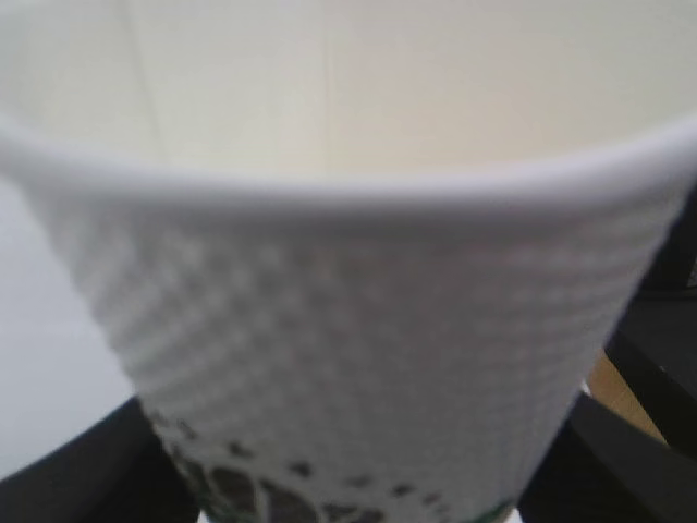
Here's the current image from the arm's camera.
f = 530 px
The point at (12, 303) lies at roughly 16 inches from the camera.
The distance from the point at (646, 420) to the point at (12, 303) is 17 inches.
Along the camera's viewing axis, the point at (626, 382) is 13 inches out.
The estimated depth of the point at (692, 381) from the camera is 13 inches.
